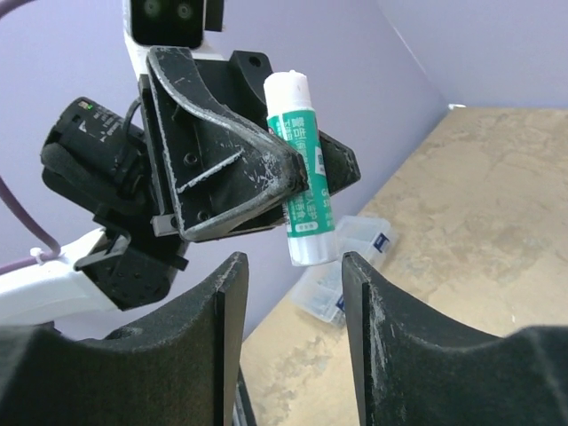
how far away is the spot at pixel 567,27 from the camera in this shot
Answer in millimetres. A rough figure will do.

481

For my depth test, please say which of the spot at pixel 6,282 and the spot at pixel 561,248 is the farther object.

spot at pixel 561,248

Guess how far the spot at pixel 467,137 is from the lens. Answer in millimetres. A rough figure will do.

715

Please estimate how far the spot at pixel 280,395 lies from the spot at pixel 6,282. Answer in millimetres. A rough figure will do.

444

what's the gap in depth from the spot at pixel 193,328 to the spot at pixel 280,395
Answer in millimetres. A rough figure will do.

552

